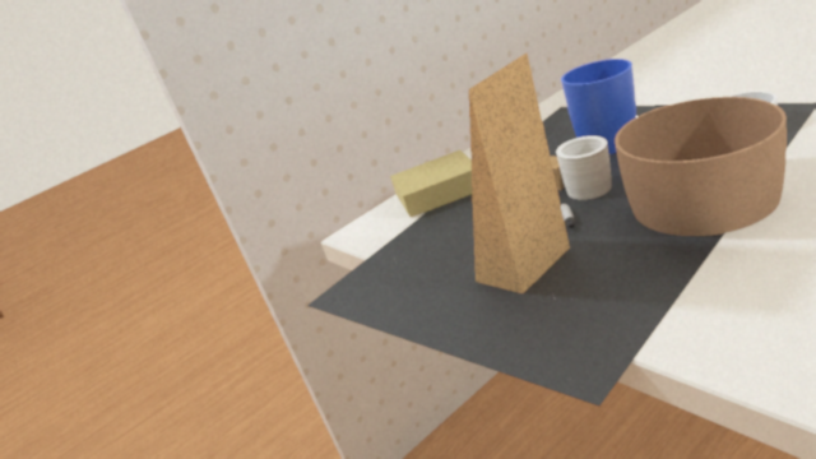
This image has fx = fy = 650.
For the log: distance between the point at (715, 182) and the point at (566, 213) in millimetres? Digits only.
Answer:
150
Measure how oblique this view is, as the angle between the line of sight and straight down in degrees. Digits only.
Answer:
64
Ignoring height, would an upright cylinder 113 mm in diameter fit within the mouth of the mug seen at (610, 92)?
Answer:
no
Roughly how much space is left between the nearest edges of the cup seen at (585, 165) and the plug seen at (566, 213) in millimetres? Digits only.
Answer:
23
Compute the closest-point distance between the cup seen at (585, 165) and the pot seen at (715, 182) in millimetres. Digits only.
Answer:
27
